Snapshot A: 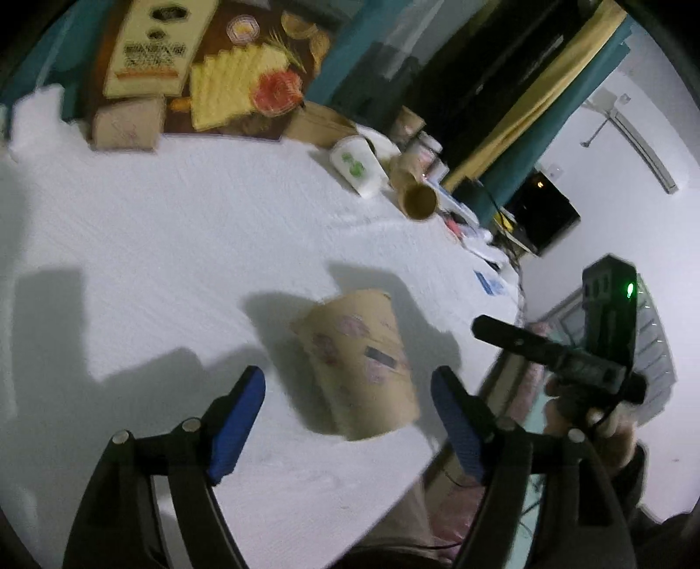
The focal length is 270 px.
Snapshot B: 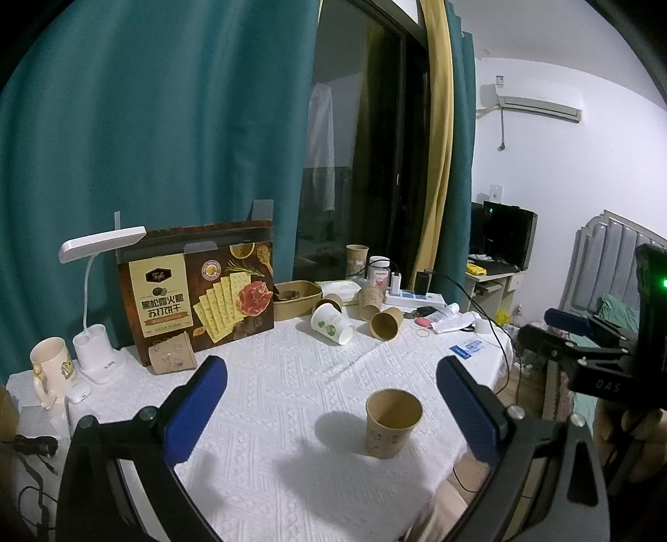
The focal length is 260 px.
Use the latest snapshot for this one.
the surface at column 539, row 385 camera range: 134.1 centimeters
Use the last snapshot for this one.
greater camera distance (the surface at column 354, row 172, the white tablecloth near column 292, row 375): the surface at column 354, row 172
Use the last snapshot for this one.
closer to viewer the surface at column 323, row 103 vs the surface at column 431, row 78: the surface at column 431, row 78
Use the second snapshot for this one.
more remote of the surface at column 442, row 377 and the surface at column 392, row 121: the surface at column 392, row 121
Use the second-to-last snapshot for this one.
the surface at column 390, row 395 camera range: 14.5 centimeters
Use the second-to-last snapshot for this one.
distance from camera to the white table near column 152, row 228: 18.5 centimeters
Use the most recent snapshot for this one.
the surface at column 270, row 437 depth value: 31.8 centimeters
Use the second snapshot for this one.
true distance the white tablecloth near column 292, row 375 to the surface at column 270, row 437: 15.1 centimeters
